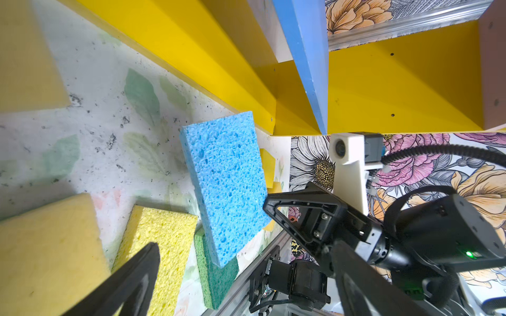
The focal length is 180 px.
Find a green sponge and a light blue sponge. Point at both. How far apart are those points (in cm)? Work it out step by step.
Green sponge: at (217, 278), depth ≈ 25.5 cm
Light blue sponge: at (220, 147), depth ≈ 15.8 cm
Gap across the image ≈ 17.4 cm
Depth gap = 25.5 - 15.8 = 9.7 cm
Distance = √(gap across the image² + depth gap²) = √(17.4² + 9.7²) = 19.9 cm
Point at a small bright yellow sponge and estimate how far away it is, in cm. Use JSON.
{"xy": [267, 159], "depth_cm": 40.6}
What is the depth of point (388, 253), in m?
0.195
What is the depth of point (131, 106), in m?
0.165
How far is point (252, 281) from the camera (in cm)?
39.6
